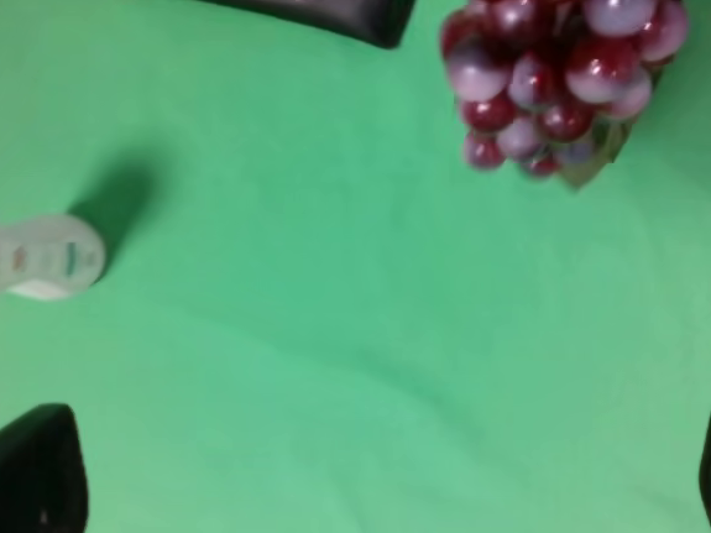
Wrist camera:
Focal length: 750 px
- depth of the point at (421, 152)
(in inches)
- Approx. 15.7 inches.
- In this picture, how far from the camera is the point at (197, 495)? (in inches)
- Approx. 16.2 inches.
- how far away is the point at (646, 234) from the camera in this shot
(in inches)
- Approx. 14.6 inches.
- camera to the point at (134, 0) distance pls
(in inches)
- Approx. 17.3 inches.
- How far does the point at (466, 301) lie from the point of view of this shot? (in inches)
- Approx. 15.3 inches.
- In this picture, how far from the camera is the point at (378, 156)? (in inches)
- Approx. 15.8 inches.
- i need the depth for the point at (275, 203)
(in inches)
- Approx. 16.2 inches.
